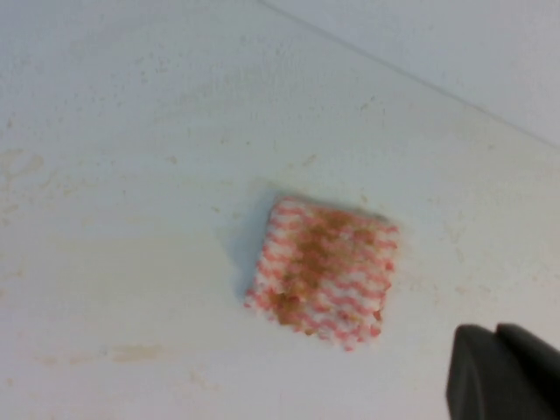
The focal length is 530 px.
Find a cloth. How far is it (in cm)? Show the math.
Pixel: (324, 269)
Opposite edges: (260, 253), (388, 291)
Apparent size = √((388 − 260)² + (291 − 253)²) = 134 px
Real size ≈ 11.0 cm
Distance from the camera = focal length × real size ÷ apparent size = 530 × 11.0 ÷ 134 = 43.5 cm
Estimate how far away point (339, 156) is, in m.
0.49
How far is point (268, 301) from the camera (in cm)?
43.4
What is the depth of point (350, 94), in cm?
51.0
